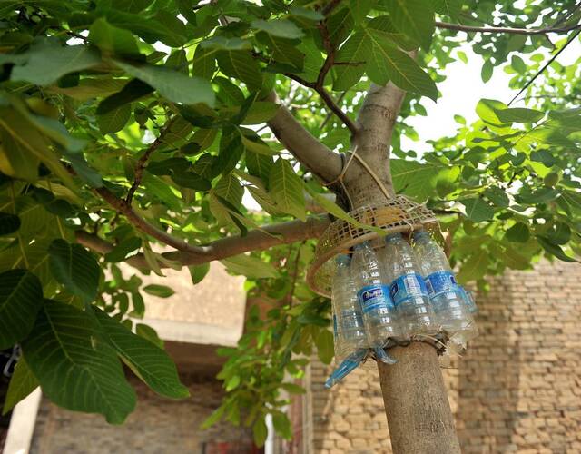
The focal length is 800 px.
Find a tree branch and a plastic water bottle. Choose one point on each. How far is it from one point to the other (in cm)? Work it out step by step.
Tree branch: at (224, 244), depth: about 187.2 cm
Plastic water bottle: at (346, 310), depth: about 155.7 cm
Difference in the image plane: about 29.0 cm
Depth difference = 187.2 - 155.7 = 31.5 cm
Distance = sqrt(difference in the image plane^2 + depth difference^2) = sqrt(29.0^2 + 31.5^2) = 42.8 cm
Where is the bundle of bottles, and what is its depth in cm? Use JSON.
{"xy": [396, 301], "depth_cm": 146.2}
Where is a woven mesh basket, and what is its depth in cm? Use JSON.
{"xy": [356, 234], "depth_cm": 156.0}
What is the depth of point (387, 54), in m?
1.377
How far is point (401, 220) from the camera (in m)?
1.553
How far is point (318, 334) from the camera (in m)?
2.430
